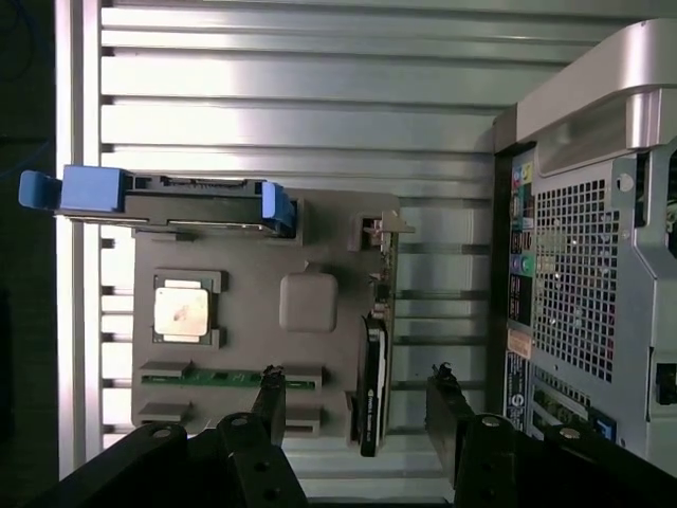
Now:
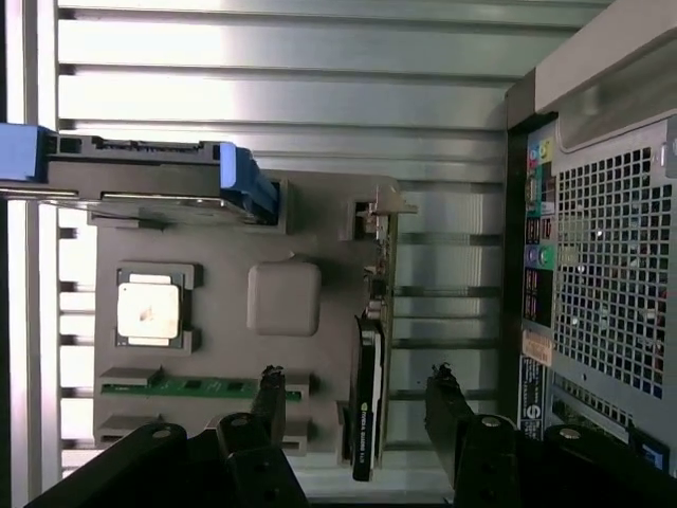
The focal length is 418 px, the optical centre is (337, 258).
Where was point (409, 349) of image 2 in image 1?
[409, 346]
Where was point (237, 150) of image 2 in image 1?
[276, 187]
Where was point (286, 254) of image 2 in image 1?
[303, 263]
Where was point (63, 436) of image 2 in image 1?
[105, 422]
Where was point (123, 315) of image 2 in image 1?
[159, 316]
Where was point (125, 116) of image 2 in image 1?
[159, 141]
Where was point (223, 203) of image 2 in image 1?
[261, 227]
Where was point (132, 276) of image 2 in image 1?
[167, 282]
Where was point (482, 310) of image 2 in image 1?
[473, 311]
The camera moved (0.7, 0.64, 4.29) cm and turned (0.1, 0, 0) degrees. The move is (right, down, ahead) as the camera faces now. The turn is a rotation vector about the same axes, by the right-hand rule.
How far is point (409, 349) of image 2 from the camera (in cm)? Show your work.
Same point in image 1: (409, 346)
Lens distortion: small
Without the rotation = (409, 346) rotated by (-0.1, 0, 0) degrees = (409, 347)
Shift in y = 347 − 349 = -2 px, too small to triangulate
Depth by eye ≈ 31.7 cm
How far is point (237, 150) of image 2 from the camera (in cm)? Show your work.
Same point in image 1: (276, 187)
Lens distortion: small
Without the rotation = (276, 187) rotated by (-0.1, 0, 0) degrees = (276, 188)
Shift in x = 276 − 237 = 39 px
Pixels from centre = 276 − 337 = -61 px
Depth = (focal length × move right − pixels from centre × move ahead) / shift = (418 × 0.7 − (-61) × 4.29) / 39 = (292.6 − (-261.69)) / 39 = 554.29 / 39 = 14.2 cm
